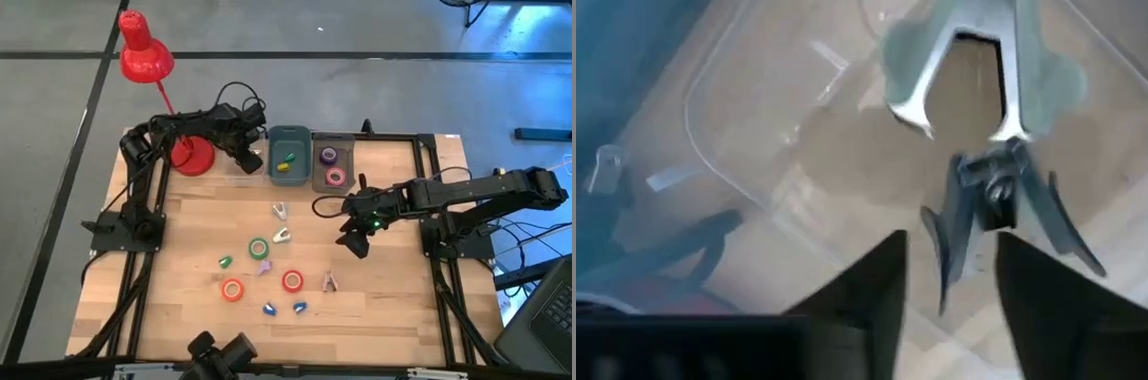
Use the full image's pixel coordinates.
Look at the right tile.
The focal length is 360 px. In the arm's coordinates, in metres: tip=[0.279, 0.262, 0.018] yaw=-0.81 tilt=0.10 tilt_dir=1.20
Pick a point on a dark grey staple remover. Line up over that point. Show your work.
Dark grey staple remover: pixel (994, 196)
Where the gripper would land: (948, 226)
Error right in the image ≈ 0.015 m
Error up in the image ≈ 0.012 m
Image right, in the arm's axes = (cos(yaw), sin(yaw)) = (cos(-0.81), sin(-0.81)) = (0.689, -0.724)
Image up, in the arm's axes = (-sin(yaw), cos(yaw)) = (0.724, 0.689)
Move = error right × image right + error up × image up = 0.015 × (0.689, -0.724) + 0.012 × (0.724, 0.689) = (0.019, -0.003) m
Target = tip + move = (0.279, 0.262) + (0.019, -0.003) = (0.298, 0.259) m
Length of the move = √(0.019² + (-0.003)²) = 0.019 m
Lined up before moving (within 0.02 m)? 0.019 < 0.02, so yes
